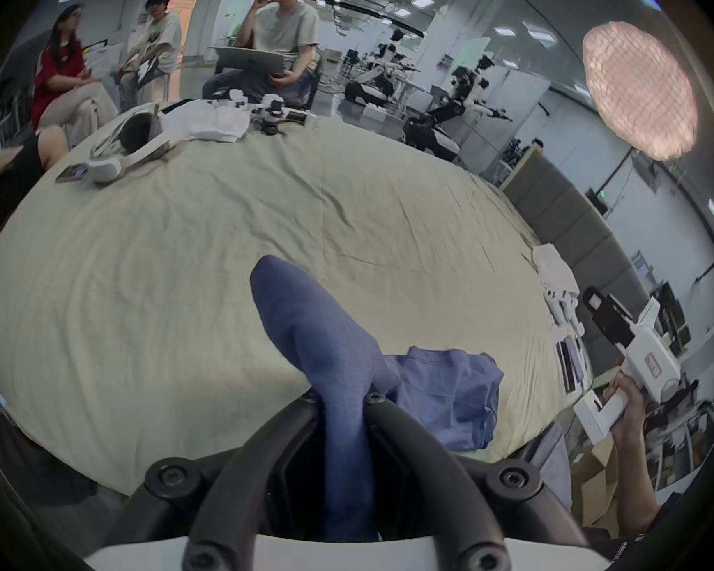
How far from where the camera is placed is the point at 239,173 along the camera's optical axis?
16.94 inches

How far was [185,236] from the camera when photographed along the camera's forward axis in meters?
0.30

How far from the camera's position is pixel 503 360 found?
417 millimetres

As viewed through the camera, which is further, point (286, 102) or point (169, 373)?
point (286, 102)

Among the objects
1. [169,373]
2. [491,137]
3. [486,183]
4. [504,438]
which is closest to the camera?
[169,373]

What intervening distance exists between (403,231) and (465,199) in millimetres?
482

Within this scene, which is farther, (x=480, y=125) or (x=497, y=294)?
(x=480, y=125)

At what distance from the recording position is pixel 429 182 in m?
0.76

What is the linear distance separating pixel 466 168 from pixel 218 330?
3.58 metres

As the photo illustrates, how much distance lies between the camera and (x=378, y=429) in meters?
0.07

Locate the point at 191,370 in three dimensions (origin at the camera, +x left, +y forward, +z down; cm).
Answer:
(19.4, 21.8, 10.2)

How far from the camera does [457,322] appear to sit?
0.42m

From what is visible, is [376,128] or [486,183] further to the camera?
[376,128]

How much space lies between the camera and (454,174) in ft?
3.15

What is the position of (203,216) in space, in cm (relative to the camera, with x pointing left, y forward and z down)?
(26.7, 33.8, -12.0)

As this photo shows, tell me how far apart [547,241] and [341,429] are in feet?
4.09

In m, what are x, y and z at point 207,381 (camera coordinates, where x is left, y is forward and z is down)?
(0.172, 0.220, 0.114)

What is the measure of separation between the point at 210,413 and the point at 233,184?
418mm

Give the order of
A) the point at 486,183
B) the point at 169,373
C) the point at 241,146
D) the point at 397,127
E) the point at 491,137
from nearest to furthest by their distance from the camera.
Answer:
1. the point at 169,373
2. the point at 241,146
3. the point at 486,183
4. the point at 491,137
5. the point at 397,127

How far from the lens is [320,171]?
1.757 ft

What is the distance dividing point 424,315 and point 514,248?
0.62m

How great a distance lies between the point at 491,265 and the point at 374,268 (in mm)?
407

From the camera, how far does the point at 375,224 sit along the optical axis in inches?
19.25
